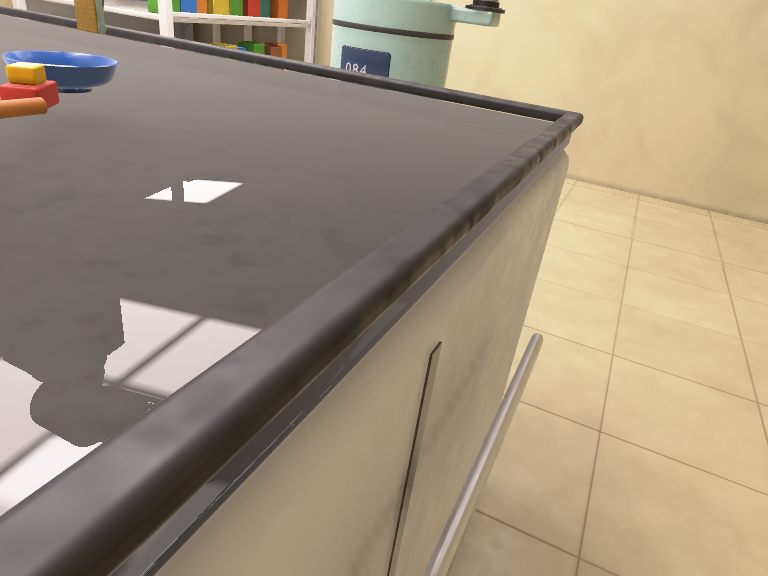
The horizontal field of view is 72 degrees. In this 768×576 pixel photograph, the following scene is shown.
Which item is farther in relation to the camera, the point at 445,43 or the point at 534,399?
the point at 534,399

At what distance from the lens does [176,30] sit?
4728 mm

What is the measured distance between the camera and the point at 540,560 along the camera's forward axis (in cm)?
111.3

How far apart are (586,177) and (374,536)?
3979 millimetres

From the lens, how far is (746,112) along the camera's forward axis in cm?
337.4

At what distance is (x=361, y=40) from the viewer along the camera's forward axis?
1169 millimetres

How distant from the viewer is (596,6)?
3.508 metres

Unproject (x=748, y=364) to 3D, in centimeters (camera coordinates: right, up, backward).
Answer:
(132.1, -27.7, -191.7)

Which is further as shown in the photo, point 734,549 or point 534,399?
point 534,399

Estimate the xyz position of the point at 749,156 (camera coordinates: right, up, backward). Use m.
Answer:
(2.386, 0.859, -3.455)

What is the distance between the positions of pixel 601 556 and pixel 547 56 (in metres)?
3.492

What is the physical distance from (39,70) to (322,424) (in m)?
0.528

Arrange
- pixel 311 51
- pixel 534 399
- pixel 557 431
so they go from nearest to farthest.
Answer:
pixel 557 431, pixel 534 399, pixel 311 51

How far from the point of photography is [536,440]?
1.434 metres

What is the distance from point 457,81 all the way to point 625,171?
4.659ft

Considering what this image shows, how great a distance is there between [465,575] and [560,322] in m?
1.178

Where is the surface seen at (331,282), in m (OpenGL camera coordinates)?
(-0.025, 0.003, -0.256)

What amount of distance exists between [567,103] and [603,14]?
586 mm

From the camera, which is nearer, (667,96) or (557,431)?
(557,431)

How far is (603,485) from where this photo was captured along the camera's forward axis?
4.329 feet

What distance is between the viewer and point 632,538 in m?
1.190

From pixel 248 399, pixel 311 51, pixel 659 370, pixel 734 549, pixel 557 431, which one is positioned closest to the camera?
pixel 248 399

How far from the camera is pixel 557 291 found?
2261mm
